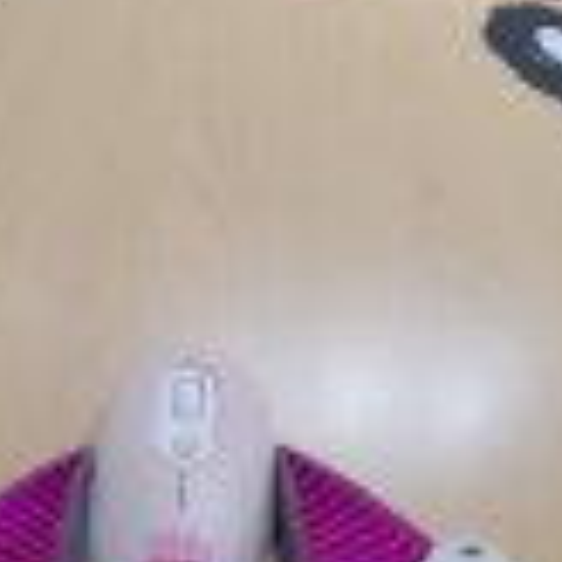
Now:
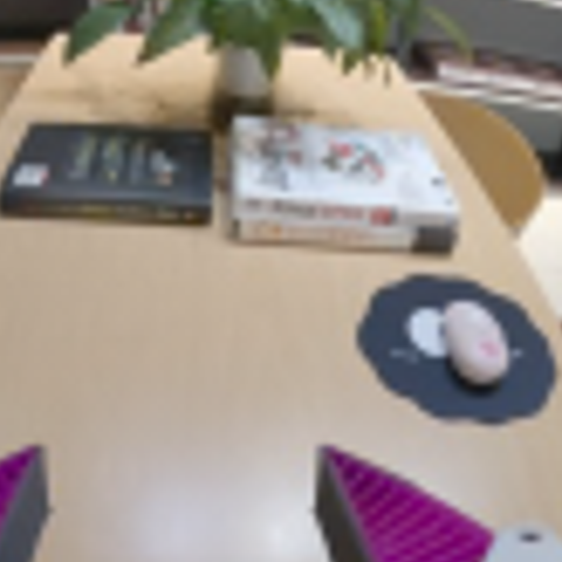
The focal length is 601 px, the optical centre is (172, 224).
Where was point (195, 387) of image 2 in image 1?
[302, 60]
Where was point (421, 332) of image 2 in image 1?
[553, 44]
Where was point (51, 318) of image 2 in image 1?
[118, 6]
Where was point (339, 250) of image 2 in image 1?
out of view
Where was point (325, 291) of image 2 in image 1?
out of view
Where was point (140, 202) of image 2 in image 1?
out of view
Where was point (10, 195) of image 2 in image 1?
out of view
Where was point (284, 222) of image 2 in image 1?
out of view
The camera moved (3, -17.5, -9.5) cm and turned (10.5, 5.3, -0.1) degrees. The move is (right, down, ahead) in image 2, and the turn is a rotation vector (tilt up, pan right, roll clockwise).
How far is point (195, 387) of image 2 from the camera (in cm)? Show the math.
In image 1: (302, 60)
Lens distortion: too large to triangulate
Depth by eye ≈ 49.8 cm
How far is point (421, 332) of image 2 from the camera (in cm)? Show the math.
In image 1: (553, 44)
Lens distortion: too large to triangulate
Depth by eye ≈ 55.4 cm
